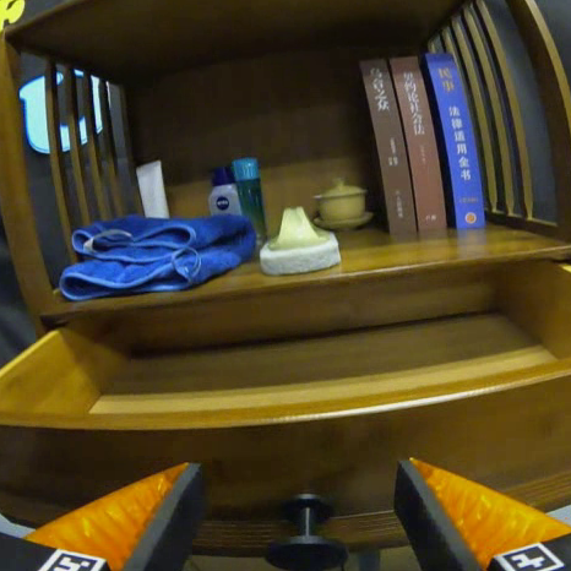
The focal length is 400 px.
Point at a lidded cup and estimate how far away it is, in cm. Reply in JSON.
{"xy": [343, 204], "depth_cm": 53.9}
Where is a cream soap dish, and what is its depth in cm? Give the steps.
Position in the image: (299, 245)
Edges: (270, 241), (337, 241)
Apparent span = 337 - 270 = 67 px
Actual span: about 6.1 cm
Depth = focal length * actual span / apparent span = 400 * 6.1 / 67 = 36.4 cm
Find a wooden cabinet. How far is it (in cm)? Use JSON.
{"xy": [291, 12], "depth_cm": 38.0}
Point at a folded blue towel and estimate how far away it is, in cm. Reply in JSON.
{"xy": [156, 254], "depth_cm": 37.4}
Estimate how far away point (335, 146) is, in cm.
59.8
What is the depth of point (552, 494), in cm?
15.8
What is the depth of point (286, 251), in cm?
34.7
